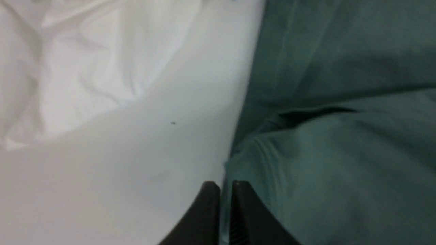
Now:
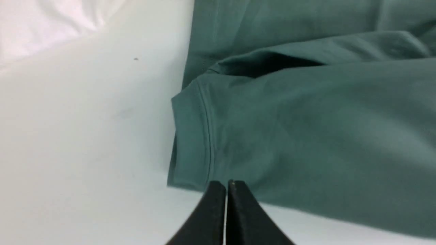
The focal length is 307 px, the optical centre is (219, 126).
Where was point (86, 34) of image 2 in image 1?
[126, 103]
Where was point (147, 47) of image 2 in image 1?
[186, 113]
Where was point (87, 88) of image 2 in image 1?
[131, 153]
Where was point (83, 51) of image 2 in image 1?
[125, 118]
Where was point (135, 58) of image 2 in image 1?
[173, 122]
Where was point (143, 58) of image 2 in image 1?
[183, 123]
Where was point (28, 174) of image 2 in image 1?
[84, 232]
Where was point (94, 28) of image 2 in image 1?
[133, 97]
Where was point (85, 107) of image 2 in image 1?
[130, 171]
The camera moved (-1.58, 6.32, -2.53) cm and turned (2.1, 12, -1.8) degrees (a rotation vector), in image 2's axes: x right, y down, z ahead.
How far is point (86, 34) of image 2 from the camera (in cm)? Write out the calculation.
Match in image 1: (126, 103)
Lens distortion: small
With the camera's turn undone = (126, 103) rotated by (-2.1, -12, 1.8) degrees = (51, 108)
Disparity in y = 108 − 34 = 74 px
Pixels from centre = 108 − 126 = -18 px
Depth = (focal length × move down − pixels from centre × move ahead) / disparity = (307 × 6.32 − (-18) × (-2.53)) / 74 = (1940.24 − 45.54) / 74 = 1894.7 / 74 = 25.6 cm
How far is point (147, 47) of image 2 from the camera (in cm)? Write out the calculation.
Match in image 1: (186, 113)
Lens distortion: small
With the camera's turn undone = (186, 113) rotated by (-2.1, -12, 1.8) degrees = (119, 122)
Disparity in y = 122 − 47 = 75 px
Pixels from centre = 122 − 126 = -4 px
Depth = (focal length × move down − pixels from centre × move ahead) / disparity = (307 × 6.32 − (-4) × (-2.53)) / 75 = (1940.24 − 10.12) / 75 = 1930.12 / 75 = 25.7 cm
